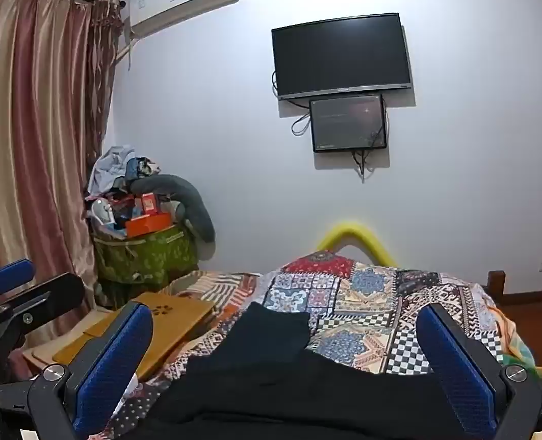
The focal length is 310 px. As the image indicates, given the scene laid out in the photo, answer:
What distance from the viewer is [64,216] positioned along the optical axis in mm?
1673

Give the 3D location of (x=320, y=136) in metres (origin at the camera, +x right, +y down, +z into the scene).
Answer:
(0.261, -0.441, 1.612)

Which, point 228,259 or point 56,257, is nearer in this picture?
point 56,257

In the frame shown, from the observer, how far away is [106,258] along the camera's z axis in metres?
1.805

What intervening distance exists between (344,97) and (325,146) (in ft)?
0.915

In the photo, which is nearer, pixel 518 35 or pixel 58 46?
pixel 518 35

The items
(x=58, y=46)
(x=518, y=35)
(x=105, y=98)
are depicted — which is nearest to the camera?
(x=518, y=35)

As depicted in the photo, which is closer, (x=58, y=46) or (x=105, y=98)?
(x=58, y=46)

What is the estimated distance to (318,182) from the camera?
5.715 feet

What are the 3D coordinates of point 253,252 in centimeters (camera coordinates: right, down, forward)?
(-10.9, 20.4, 196.8)

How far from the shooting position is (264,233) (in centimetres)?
191.4

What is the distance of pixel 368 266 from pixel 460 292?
1.136 ft

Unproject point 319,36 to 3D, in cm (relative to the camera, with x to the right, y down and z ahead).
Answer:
(25.4, -99.0, 148.4)

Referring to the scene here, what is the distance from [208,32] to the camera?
175.3 cm

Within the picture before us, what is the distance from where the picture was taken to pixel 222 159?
1900 mm

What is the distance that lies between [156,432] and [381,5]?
6.534 ft

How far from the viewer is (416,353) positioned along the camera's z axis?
0.560 metres

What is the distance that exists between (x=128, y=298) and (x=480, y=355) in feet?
7.186

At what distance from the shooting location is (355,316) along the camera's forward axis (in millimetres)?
796

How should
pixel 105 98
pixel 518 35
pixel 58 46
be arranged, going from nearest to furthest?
1. pixel 518 35
2. pixel 58 46
3. pixel 105 98

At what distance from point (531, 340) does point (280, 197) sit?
167.0 centimetres

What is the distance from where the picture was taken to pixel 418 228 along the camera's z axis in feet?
5.287

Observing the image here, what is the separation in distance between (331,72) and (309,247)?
997mm
